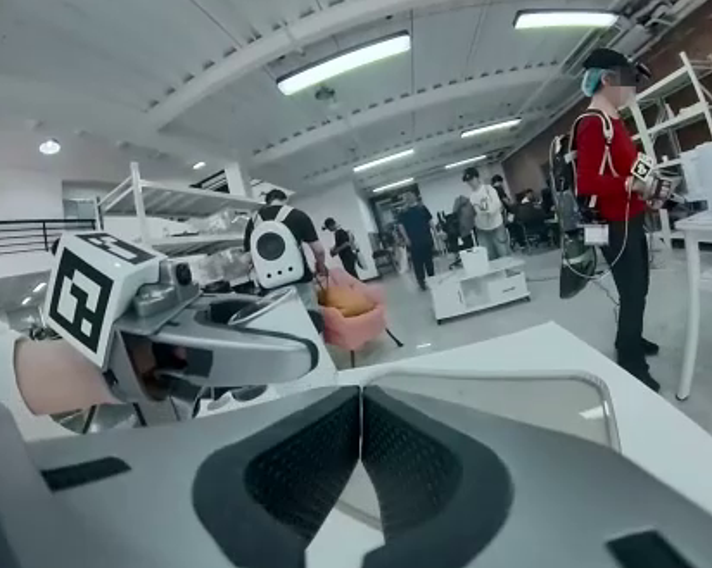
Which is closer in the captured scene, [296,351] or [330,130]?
[296,351]

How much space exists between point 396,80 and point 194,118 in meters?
2.52

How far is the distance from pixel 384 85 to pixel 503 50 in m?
1.66

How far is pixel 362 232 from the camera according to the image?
4.96 m

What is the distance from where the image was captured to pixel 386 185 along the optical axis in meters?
4.90

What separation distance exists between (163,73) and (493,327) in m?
3.72

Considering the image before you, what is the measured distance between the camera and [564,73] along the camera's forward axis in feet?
8.34

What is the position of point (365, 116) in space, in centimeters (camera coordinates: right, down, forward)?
(12.5, -244.2, 336.6)

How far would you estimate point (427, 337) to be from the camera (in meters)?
2.40

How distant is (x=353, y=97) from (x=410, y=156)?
2143mm

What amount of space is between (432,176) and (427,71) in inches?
93.07

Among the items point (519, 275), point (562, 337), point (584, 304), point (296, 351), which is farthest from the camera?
point (519, 275)

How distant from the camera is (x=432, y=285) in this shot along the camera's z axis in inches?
100.21

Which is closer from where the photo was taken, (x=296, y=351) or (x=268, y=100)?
(x=296, y=351)

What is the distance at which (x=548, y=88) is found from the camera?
10.439 feet

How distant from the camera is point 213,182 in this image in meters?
5.96

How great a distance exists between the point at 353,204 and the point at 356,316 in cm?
326.2

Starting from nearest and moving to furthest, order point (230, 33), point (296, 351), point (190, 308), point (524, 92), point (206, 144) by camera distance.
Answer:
point (296, 351) < point (190, 308) < point (230, 33) < point (206, 144) < point (524, 92)

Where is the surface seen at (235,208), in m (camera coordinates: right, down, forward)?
(-1.418, -0.872, 2.844)

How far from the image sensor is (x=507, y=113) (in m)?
4.16

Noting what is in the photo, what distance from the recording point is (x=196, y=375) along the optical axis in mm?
144

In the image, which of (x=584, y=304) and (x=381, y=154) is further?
(x=381, y=154)

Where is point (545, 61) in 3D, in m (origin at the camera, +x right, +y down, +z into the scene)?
(2.780, -3.217, 2.491)
